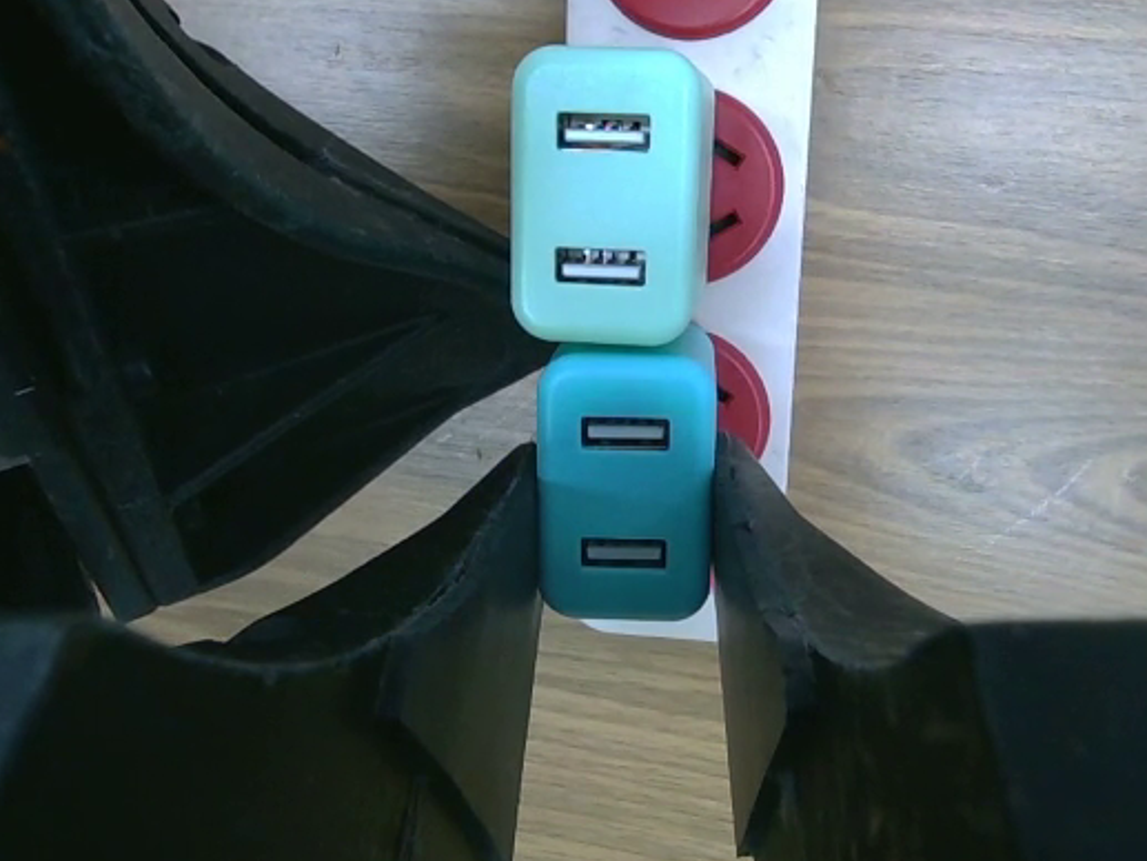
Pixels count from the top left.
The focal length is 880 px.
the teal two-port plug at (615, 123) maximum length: 4 centimeters
